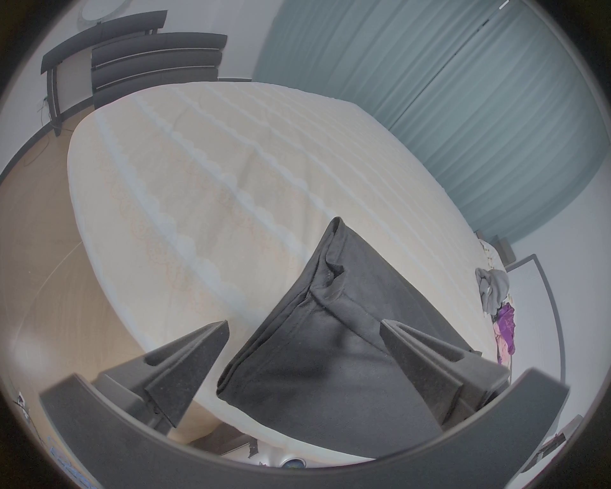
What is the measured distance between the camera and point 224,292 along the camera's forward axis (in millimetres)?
120

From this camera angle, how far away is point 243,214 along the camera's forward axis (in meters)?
0.158

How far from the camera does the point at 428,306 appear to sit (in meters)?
0.219

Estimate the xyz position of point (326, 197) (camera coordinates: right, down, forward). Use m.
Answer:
(0.031, -0.067, 0.228)

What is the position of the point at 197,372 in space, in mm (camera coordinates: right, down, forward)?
(-48, 57, 55)

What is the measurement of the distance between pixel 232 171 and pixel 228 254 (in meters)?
0.103

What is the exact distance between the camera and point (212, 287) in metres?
0.118

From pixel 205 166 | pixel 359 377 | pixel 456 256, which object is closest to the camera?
pixel 359 377

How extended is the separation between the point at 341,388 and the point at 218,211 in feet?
0.646

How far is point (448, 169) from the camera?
107.0cm

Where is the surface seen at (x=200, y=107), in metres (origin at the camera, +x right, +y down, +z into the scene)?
(-0.183, -0.243, 0.209)

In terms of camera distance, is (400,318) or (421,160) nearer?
(400,318)

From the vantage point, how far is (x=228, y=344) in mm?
105

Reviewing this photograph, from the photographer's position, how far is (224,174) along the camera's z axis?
16.7cm

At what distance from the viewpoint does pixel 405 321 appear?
182 millimetres

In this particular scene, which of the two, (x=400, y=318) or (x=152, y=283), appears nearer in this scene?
(x=152, y=283)

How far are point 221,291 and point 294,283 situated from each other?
6.4 centimetres

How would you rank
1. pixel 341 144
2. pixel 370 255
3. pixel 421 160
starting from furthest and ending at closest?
1. pixel 421 160
2. pixel 341 144
3. pixel 370 255

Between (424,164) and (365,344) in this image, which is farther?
(424,164)

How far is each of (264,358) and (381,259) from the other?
185 mm

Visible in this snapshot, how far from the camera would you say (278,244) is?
0.161 meters

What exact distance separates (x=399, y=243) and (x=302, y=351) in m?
0.238

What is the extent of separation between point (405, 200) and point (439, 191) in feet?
2.328
